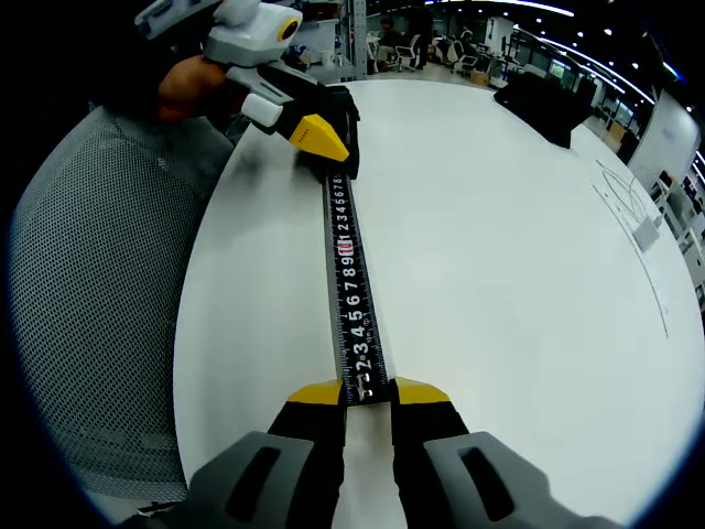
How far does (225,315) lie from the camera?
15.0cm

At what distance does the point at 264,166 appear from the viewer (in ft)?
0.794

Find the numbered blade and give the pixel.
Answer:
[348, 276]

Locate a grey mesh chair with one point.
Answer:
[99,276]

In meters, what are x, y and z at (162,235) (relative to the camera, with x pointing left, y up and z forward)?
(0.203, 0.037, 0.173)

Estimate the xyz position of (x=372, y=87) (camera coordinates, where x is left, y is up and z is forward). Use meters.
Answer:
(-0.025, 0.404, 0.398)

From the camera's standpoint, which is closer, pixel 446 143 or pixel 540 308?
pixel 540 308

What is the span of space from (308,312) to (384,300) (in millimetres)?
51

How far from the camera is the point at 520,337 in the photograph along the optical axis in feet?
0.436

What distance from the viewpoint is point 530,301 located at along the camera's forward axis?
5.74 inches

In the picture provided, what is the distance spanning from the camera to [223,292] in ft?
0.523

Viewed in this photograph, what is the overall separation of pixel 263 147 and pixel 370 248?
0.760 ft

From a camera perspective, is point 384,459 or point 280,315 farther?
point 280,315

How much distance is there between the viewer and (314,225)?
0.188 meters

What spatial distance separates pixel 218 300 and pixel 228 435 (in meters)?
0.101

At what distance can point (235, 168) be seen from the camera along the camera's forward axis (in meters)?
0.250

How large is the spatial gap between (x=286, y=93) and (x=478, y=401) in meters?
0.270

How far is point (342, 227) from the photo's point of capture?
17.0 cm

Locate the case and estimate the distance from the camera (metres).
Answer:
[335, 117], 0.168 metres

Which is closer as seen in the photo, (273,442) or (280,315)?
(273,442)
